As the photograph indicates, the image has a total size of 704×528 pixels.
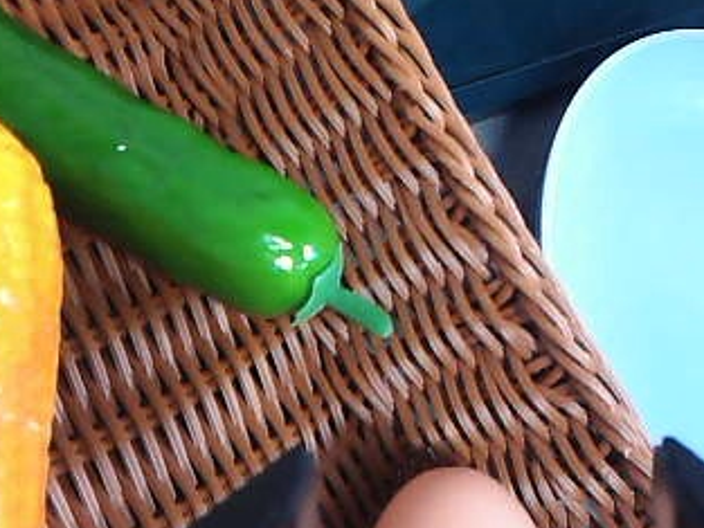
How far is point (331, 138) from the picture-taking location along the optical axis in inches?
9.96

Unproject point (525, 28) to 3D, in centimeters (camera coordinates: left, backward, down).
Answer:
(-5.9, -34.4, -8.1)

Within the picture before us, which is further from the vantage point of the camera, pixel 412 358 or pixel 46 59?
pixel 412 358

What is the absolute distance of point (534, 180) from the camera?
330 mm

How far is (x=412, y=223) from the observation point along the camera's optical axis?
0.248m

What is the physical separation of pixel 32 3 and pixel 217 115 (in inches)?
2.03

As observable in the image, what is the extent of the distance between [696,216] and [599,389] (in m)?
0.147

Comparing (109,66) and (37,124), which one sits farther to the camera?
(109,66)

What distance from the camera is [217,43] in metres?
0.264

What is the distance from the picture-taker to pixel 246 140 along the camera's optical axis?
10.47 inches

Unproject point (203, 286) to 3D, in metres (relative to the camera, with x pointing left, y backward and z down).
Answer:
(0.033, -0.236, 0.005)

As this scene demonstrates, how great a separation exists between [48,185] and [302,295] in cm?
5.9

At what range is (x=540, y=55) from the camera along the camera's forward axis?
13.53 inches

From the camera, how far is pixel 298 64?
0.831 ft

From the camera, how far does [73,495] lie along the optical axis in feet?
0.769

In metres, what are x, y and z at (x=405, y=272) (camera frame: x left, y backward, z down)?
(-0.013, -0.251, 0.002)

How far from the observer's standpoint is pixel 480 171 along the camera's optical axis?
241 millimetres

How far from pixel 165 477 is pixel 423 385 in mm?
64

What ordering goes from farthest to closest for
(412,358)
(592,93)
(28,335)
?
(592,93) > (412,358) > (28,335)

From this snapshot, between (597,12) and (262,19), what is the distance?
0.520 feet

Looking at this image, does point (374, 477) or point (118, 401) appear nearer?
point (118, 401)

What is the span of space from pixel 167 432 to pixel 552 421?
0.089m

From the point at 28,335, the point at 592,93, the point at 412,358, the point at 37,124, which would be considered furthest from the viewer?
the point at 592,93
